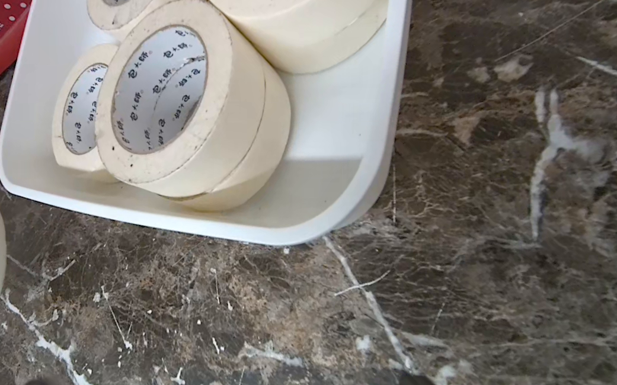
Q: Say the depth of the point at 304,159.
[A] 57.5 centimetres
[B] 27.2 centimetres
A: B
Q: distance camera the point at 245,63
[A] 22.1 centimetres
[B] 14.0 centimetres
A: A
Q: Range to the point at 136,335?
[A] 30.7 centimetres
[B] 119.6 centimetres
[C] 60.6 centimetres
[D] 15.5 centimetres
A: A
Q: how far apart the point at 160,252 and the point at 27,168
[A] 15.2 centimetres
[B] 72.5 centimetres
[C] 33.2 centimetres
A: A
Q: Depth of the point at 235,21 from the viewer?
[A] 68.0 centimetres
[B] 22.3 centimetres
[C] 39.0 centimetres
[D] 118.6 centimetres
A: B
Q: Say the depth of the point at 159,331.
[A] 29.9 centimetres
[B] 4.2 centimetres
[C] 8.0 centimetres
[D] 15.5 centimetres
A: A
